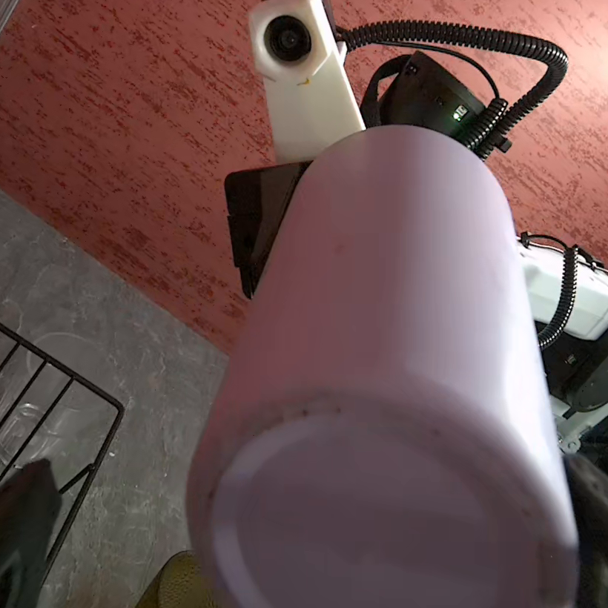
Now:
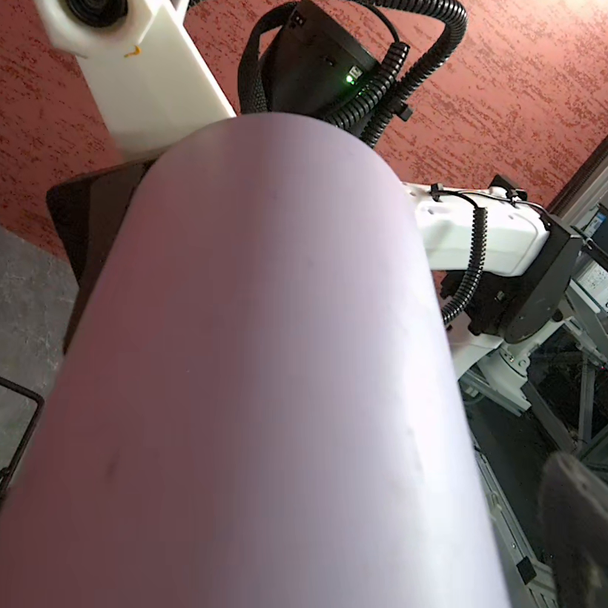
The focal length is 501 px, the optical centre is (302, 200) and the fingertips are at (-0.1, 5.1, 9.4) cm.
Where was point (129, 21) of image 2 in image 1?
[309, 59]
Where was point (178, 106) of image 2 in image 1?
[326, 126]
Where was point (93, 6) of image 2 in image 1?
[287, 46]
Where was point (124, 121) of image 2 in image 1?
[286, 134]
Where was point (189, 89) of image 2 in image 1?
[337, 113]
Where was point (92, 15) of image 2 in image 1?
[285, 52]
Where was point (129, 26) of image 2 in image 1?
[308, 62]
